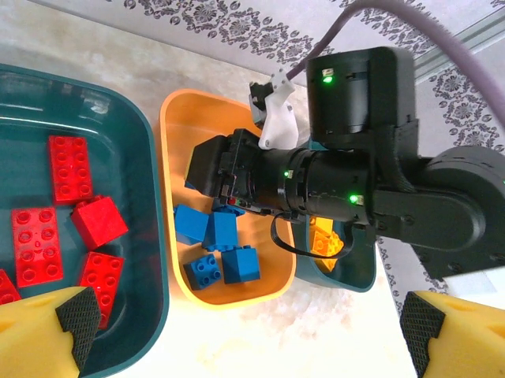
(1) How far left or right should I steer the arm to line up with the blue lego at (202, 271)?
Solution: Maybe 5.1 centimetres to the left.
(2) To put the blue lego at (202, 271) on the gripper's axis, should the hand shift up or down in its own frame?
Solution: The gripper should go down.
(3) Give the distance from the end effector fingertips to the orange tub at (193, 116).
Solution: That's about 33.8 centimetres.
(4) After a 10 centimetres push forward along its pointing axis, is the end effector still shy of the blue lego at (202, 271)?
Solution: Yes
